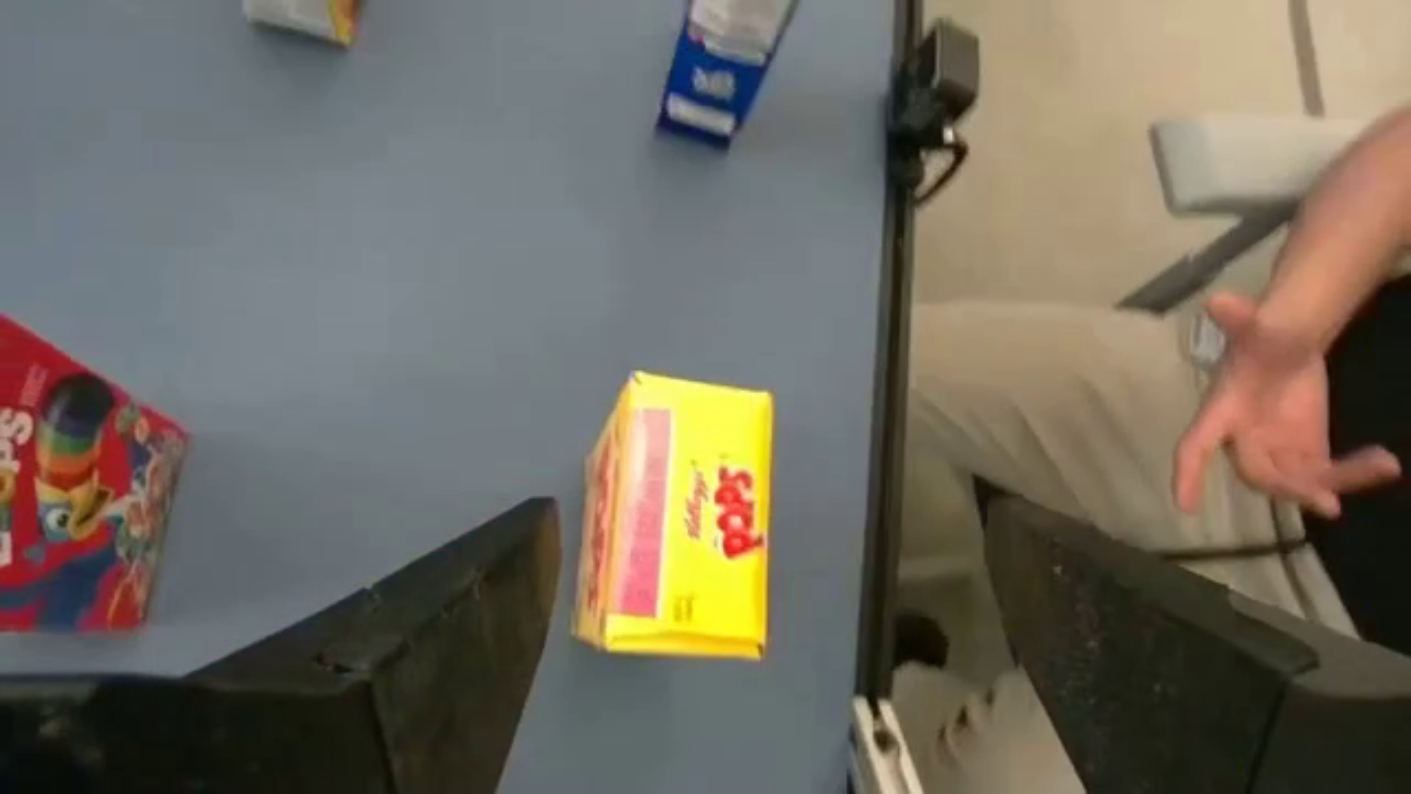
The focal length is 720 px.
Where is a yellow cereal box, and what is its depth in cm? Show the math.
Location: (673, 565)
Opposite edges: (668, 654), (682, 381)
Apparent size = √((682 - 668)² + (654 - 381)²) = 273 px
Actual size ≈ 6.8 cm
Depth = focal length · actual size / apparent size = 720 · 6.8 / 273 = 17.9 cm
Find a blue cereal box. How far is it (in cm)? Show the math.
Location: (722, 58)
Opposite edges: (676, 48), (763, 75)
Apparent size = √((763 - 676)² + (75 - 48)²) = 91 px
Actual size ≈ 4.0 cm
Depth = focal length · actual size / apparent size = 720 · 4.0 / 91 = 31.6 cm
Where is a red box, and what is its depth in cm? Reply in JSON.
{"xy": [91, 448], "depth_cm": 20.1}
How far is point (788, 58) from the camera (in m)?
0.408
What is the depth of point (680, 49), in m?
0.307
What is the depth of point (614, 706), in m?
0.284
